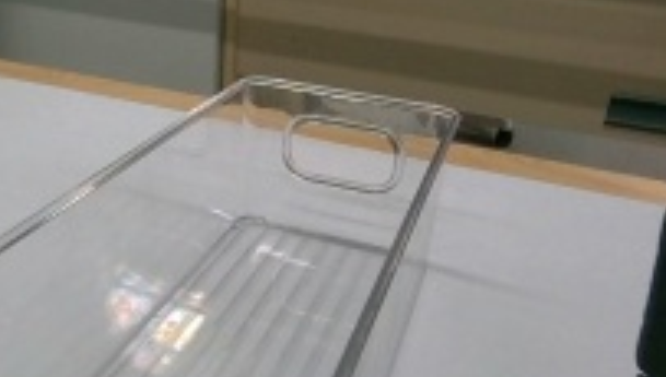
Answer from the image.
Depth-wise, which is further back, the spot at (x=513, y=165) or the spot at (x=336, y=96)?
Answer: The spot at (x=513, y=165).
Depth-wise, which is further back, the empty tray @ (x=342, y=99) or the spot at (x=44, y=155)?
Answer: The spot at (x=44, y=155).
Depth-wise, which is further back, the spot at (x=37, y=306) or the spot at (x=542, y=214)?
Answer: The spot at (x=542, y=214).
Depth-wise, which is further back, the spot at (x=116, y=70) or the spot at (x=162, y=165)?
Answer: The spot at (x=116, y=70).
